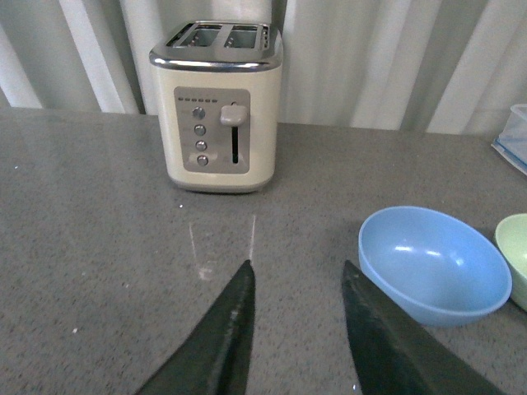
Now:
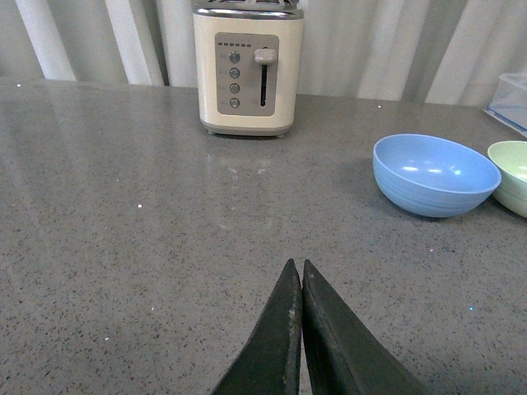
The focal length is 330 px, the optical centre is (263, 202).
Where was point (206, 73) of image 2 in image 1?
[168, 129]
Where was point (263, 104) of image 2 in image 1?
[235, 162]
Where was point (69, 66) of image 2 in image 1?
[34, 93]
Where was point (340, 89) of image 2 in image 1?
[332, 117]
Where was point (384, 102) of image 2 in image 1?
[381, 133]
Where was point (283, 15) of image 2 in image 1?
[255, 66]
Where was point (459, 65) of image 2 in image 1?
[465, 94]
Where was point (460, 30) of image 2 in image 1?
[467, 56]
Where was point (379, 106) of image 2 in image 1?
[375, 139]
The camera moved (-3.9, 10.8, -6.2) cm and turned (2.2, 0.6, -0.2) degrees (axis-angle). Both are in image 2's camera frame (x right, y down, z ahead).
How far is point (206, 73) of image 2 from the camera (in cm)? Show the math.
Same point in image 1: (168, 129)
Lens distortion: small
Without the rotation = (168, 129) rotated by (-2.2, -0.6, 0.2) degrees = (165, 142)
Shift in y = 142 - 73 = 69 px
Pixels from centre = 142 - 202 = -60 px
Depth = (focal length * move down - pixels from centre * move ahead) / shift = (330 * 10.8 - (-60) * (-6.2)) / 69 = (3564 - 372) / 69 = 3192 / 69 = 46.3 cm
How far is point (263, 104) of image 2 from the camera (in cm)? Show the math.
Same point in image 1: (235, 162)
Lens distortion: small
Without the rotation = (235, 162) rotated by (-2.2, -0.6, 0.2) degrees = (232, 175)
Shift in y = 175 - 104 = 71 px
Pixels from centre = 175 - 202 = -27 px
Depth = (focal length * move down - pixels from centre * move ahead) / shift = (330 * 10.8 - (-27) * (-6.2)) / 71 = (3564 - 167.4) / 71 = 3396.6 / 71 = 47.8 cm
